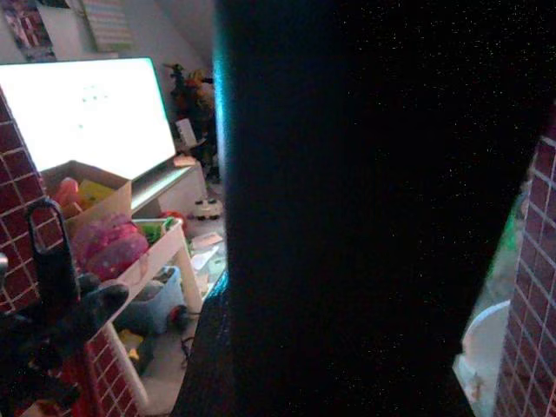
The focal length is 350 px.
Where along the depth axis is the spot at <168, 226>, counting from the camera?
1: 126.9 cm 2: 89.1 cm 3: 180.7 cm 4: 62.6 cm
1
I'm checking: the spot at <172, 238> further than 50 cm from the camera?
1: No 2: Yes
2
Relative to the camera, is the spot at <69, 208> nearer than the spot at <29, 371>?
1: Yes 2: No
2
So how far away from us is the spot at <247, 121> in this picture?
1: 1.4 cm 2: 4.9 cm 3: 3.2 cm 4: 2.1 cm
2
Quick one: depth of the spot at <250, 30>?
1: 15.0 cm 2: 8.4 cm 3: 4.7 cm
3
